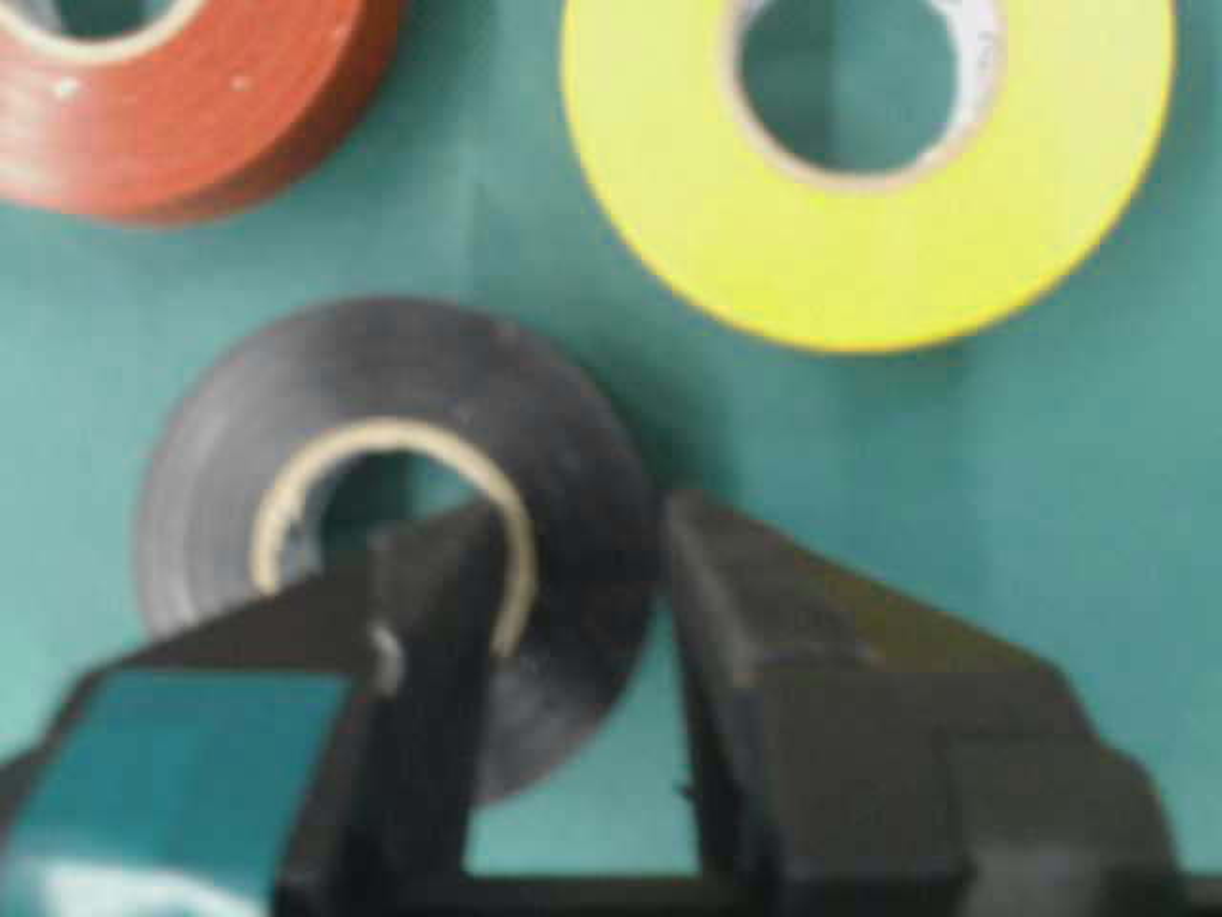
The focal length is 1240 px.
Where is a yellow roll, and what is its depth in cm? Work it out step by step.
Location: (816, 258)
Edge pixels: (589, 175), (1140, 175)
Size in the image = 1140 - 589 = 551 px
True size: about 6.8 cm
Depth = focal length * true size / size in the image = 1240 * 6.8 / 551 = 15.3 cm
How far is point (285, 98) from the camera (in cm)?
15.9
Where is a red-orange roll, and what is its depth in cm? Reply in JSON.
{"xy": [180, 119], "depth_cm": 16.0}
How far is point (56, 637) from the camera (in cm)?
18.5
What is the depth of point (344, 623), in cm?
11.1
